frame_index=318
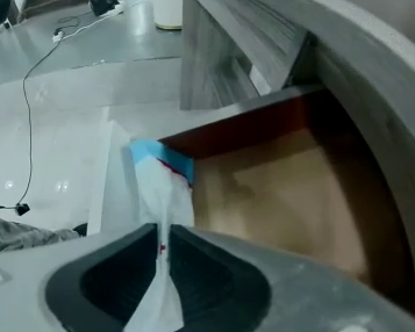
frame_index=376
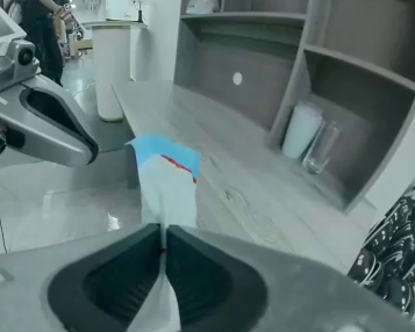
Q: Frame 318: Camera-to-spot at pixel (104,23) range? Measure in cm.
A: It's roughly 95.5 cm from the lens.
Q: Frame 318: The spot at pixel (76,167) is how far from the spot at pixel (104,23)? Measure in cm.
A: About 118.1 cm.
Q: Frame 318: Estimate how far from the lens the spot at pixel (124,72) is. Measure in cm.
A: It's 76.4 cm away.
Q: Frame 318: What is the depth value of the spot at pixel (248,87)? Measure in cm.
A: Estimated at 67.0 cm.
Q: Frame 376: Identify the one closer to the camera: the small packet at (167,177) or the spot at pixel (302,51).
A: The small packet at (167,177), it seems.
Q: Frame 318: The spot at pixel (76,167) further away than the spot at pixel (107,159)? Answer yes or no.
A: Yes
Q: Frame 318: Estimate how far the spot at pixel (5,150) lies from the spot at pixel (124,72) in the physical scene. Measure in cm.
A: Roughly 103.7 cm.
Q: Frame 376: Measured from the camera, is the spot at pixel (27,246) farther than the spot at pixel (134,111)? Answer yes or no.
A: Yes
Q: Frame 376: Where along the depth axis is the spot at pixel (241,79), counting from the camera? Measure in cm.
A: About 65.8 cm.
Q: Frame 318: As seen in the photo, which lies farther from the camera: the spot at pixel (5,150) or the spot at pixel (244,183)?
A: The spot at pixel (5,150).
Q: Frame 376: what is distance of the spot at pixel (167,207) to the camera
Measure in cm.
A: The camera is 11.9 cm from the spot at pixel (167,207).
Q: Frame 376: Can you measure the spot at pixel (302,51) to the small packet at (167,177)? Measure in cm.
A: Around 42.3 cm.
